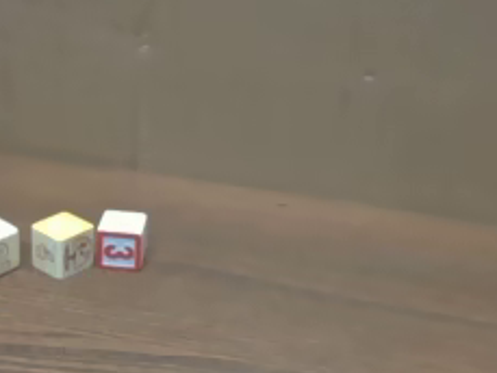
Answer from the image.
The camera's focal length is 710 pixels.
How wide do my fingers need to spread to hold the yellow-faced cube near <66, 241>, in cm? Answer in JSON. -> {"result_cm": 4}
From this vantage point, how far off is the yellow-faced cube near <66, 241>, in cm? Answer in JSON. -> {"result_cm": 46}
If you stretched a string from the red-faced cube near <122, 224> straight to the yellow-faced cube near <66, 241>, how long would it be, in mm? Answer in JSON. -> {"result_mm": 41}
